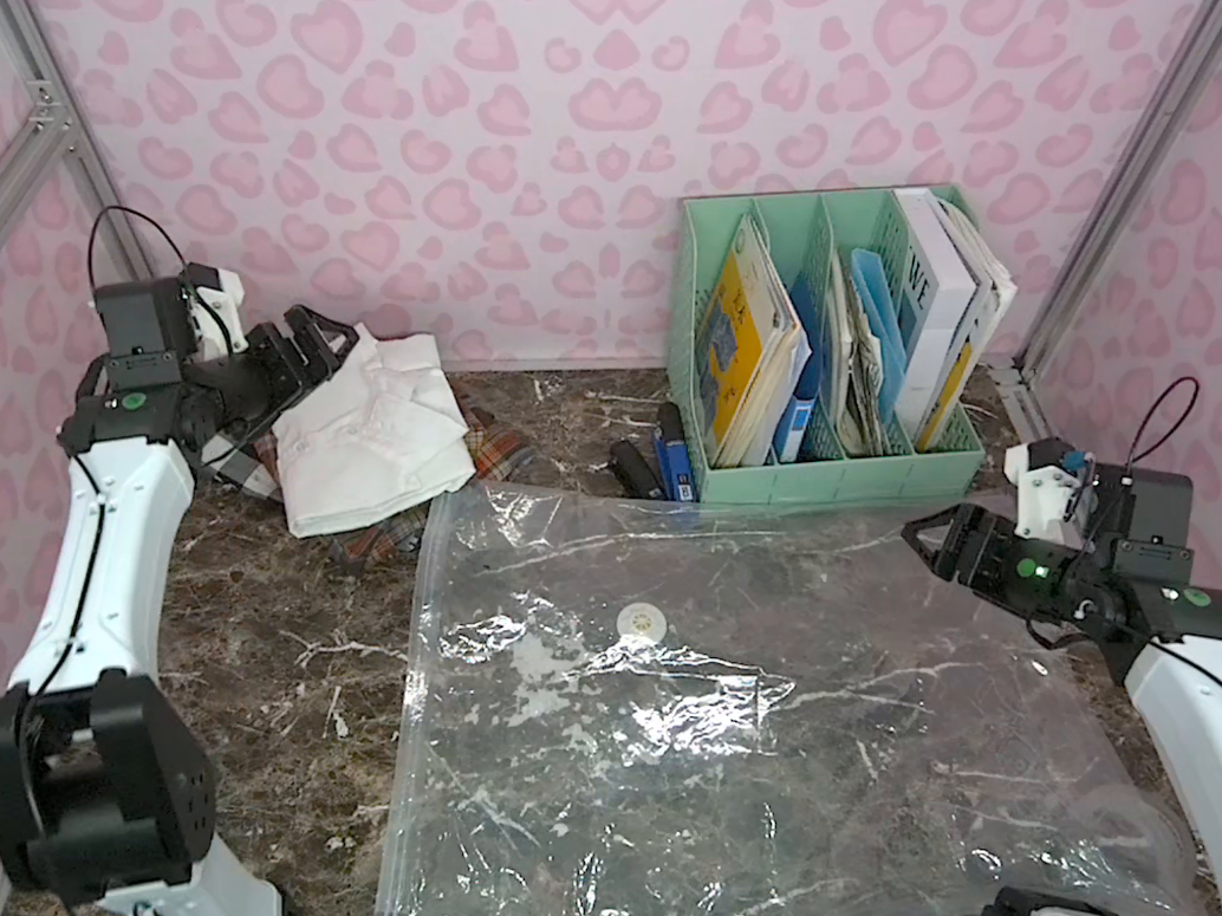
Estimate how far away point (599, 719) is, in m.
0.915
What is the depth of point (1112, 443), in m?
1.118
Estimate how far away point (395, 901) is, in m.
0.780
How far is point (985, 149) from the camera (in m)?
1.027
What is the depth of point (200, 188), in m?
1.058
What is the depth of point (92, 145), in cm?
99.4
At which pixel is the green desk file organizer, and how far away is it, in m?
(812, 338), 0.903 m
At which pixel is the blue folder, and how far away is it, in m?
(811, 306), 1.057 m
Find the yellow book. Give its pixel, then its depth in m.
(753, 345), 0.966 m
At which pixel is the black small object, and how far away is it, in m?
(629, 468), 1.095 m
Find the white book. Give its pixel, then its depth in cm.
(955, 292), 94.6 cm
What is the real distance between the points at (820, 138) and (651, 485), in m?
0.448
